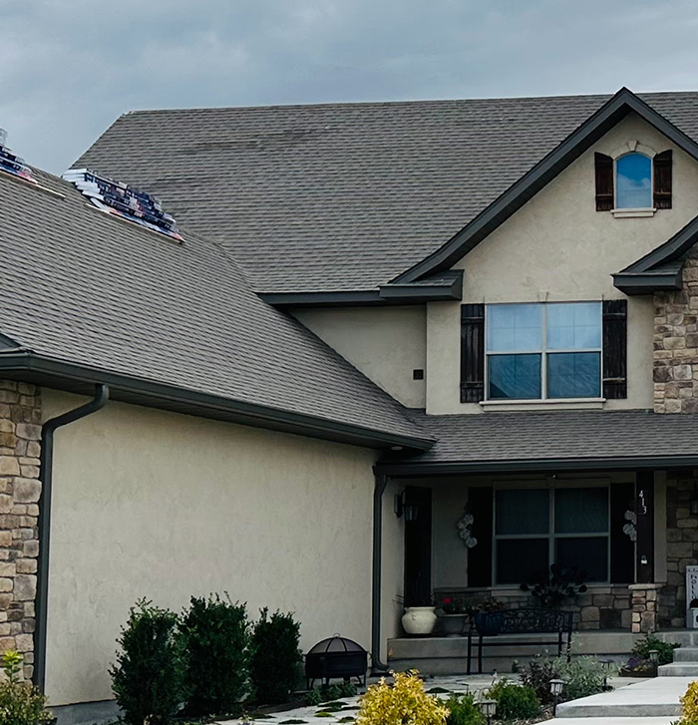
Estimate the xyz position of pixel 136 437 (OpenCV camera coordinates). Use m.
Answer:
(-2.12, 0.75, 15.75)

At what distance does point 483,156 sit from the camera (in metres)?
25.7

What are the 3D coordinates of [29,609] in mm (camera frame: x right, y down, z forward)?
(-2829, 2189, 13977)

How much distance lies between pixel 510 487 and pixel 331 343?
11.2 feet

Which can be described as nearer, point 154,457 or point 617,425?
point 154,457

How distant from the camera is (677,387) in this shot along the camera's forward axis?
69.7 ft

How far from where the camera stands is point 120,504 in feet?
50.7

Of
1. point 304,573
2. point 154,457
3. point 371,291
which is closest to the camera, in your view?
point 154,457

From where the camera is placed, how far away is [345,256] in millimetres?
23953

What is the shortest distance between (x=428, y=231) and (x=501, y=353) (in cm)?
291

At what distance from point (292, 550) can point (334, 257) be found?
20.8ft

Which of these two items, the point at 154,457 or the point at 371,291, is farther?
the point at 371,291

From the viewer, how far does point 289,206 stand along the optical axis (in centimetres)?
2553

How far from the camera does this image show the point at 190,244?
74.8ft

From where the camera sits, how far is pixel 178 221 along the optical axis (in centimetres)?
2548

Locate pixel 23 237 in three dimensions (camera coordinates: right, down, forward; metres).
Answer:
(-3.46, -1.33, 16.80)

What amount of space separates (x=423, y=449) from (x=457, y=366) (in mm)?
1776

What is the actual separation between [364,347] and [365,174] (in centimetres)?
402

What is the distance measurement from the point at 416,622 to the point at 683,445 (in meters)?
4.32

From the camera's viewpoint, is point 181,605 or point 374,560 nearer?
point 181,605

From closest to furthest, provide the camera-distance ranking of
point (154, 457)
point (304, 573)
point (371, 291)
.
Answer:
1. point (154, 457)
2. point (304, 573)
3. point (371, 291)

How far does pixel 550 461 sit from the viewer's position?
20.4m

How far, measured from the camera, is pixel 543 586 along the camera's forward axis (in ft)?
70.9
